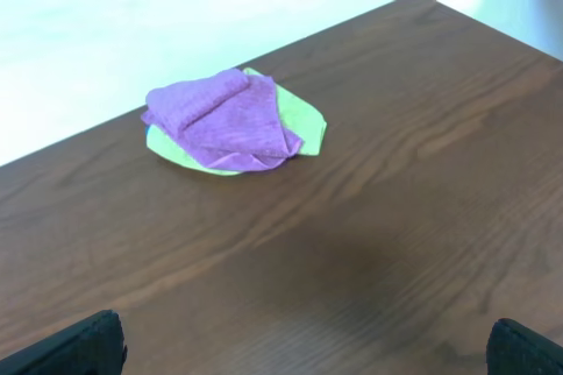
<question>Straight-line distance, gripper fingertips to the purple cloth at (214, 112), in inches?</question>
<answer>about 15.8 in</answer>
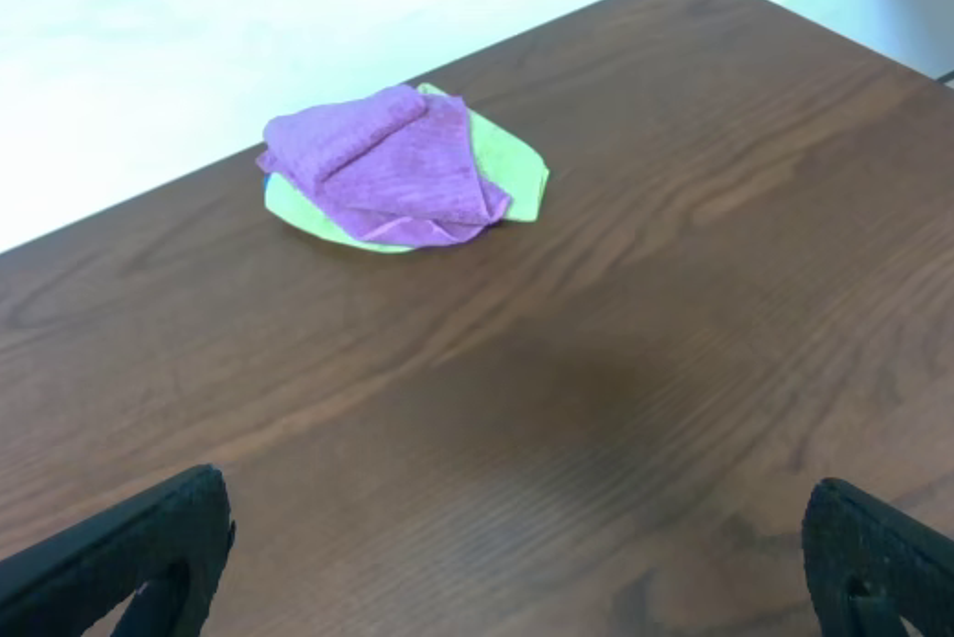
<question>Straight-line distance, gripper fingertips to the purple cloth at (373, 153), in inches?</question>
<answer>about 15.9 in</answer>
